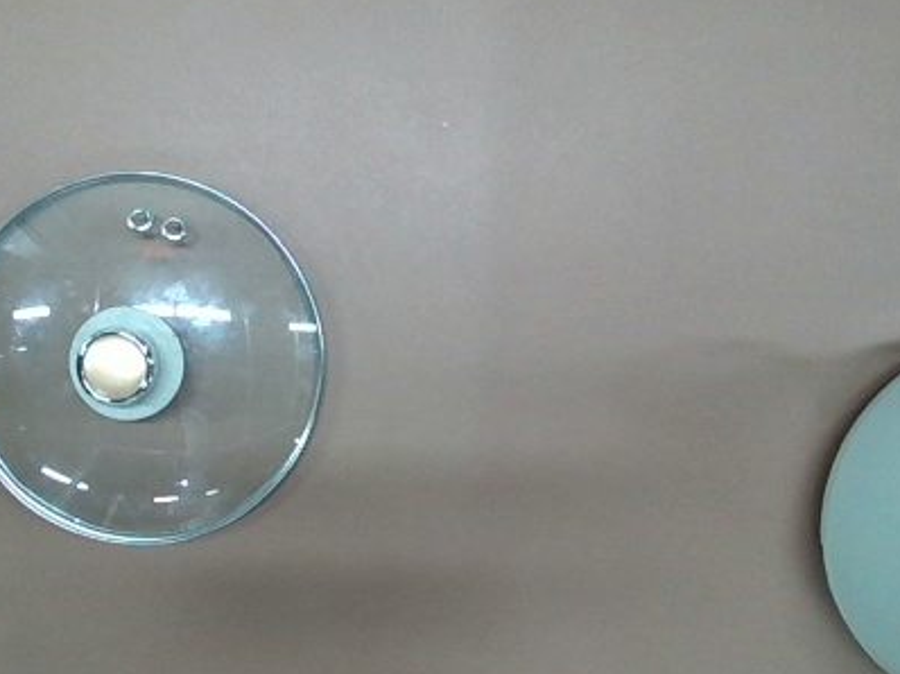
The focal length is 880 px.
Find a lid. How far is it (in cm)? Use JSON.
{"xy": [141, 338], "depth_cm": 51.0}
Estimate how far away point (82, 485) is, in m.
0.57
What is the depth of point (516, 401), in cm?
56.2
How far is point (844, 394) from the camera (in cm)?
56.1
